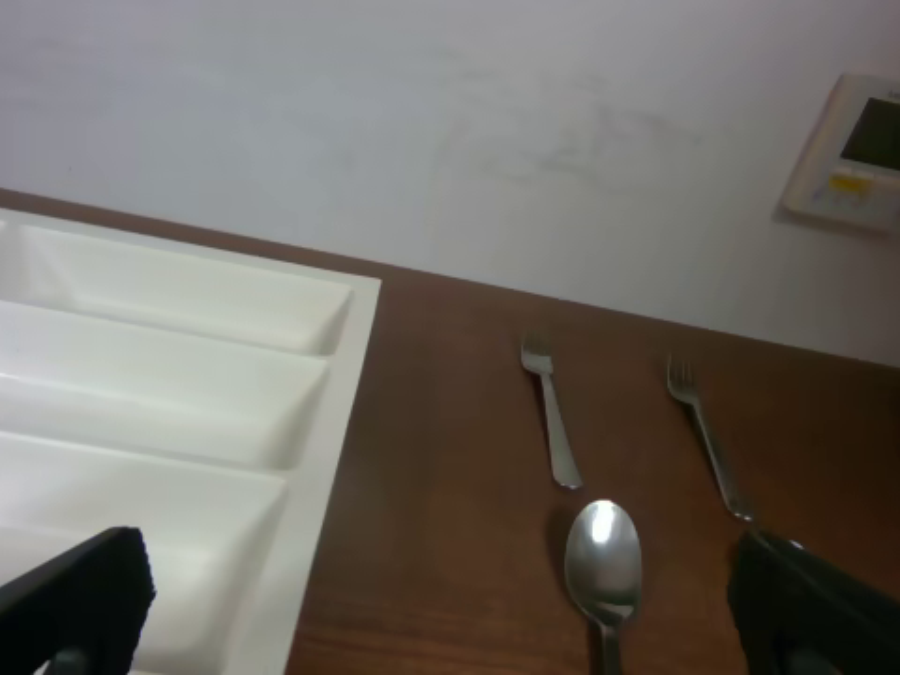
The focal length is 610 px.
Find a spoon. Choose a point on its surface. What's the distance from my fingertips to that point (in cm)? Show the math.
Where the fingertips would meet: at (432, 558), depth ~ 9.5 cm
Spoon: at (606, 565), depth ~ 30.2 cm
Forward = object depth - fingertip depth = 30.2 - 9.5 = 20.7 cm
Right of the fingertips ~ 8.6 cm
Down from the fingertips ~ 8.0 cm
Distance = sqrt(forward**2 + right**2 + down**2) = sqrt(20.7**2 + 8.6**2 + 8.0**2) = 23.8 cm
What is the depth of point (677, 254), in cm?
61.0
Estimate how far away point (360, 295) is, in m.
0.441
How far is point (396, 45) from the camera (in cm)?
52.9
